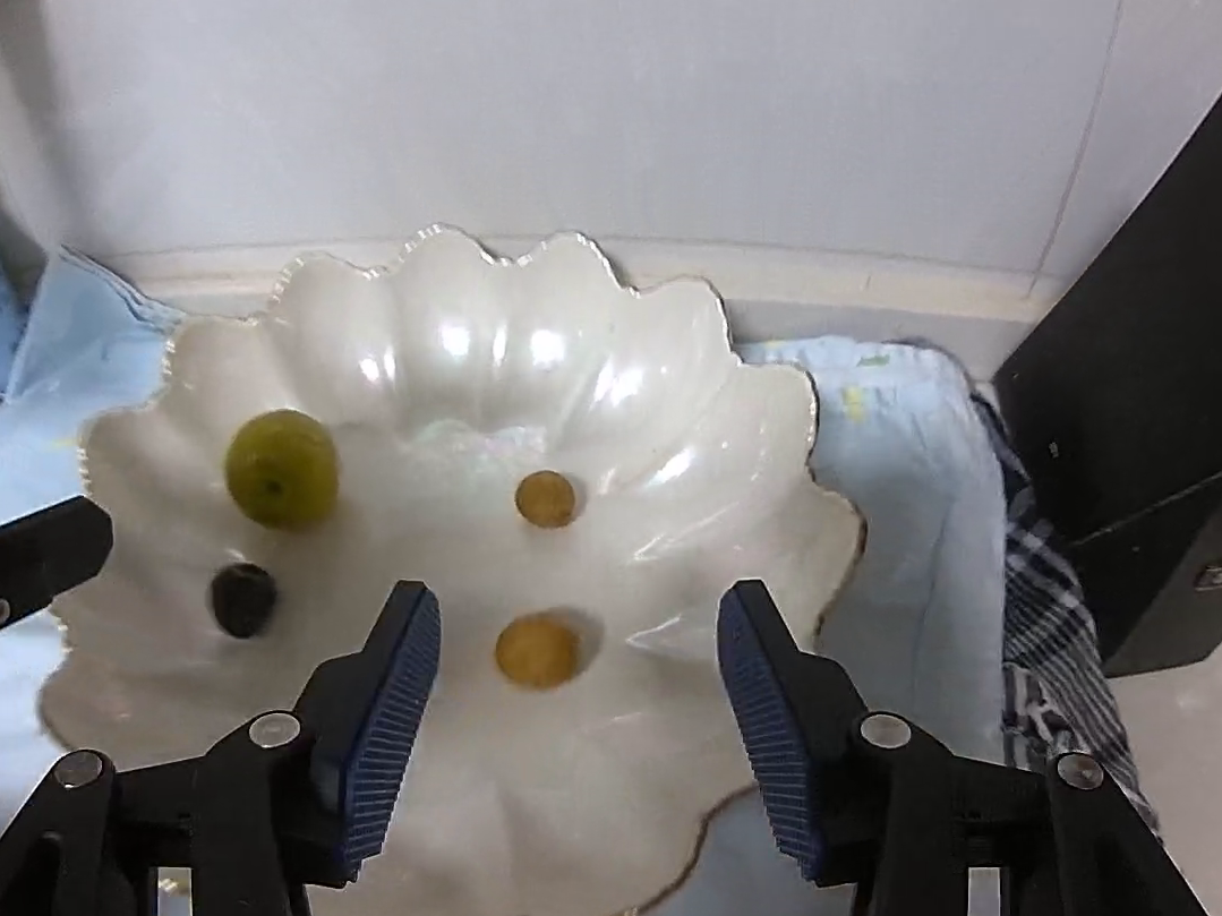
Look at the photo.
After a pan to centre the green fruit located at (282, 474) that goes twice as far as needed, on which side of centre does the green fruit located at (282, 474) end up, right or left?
Right
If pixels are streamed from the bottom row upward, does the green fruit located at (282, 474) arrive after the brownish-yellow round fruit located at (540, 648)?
Yes
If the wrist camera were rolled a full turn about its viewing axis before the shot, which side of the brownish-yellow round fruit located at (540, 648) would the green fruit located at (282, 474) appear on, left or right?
Left
